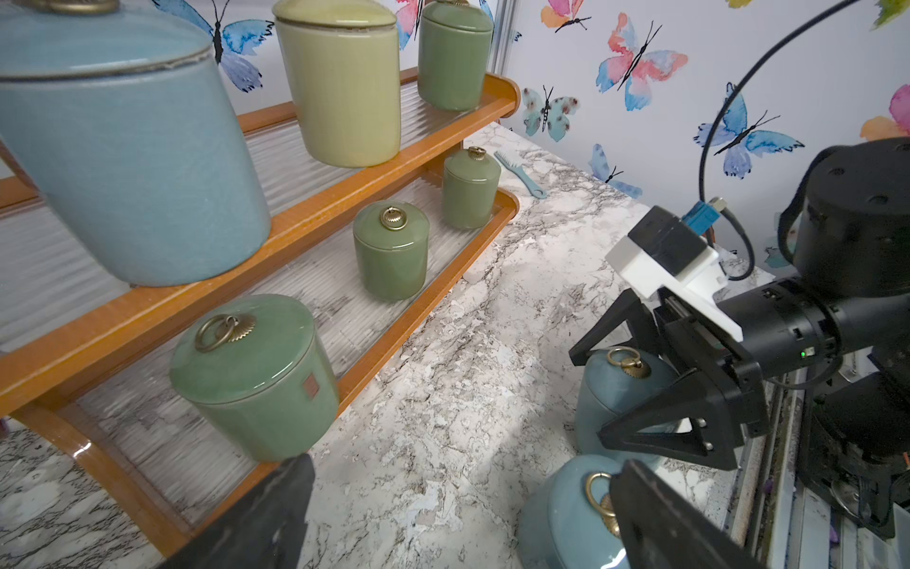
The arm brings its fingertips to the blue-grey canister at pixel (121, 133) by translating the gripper 12 cm left, 8 cm up and 6 cm forward.
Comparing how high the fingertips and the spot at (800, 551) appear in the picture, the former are higher.
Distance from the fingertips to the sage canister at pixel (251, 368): 15 cm.
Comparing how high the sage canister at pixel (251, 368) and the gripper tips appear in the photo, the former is higher.
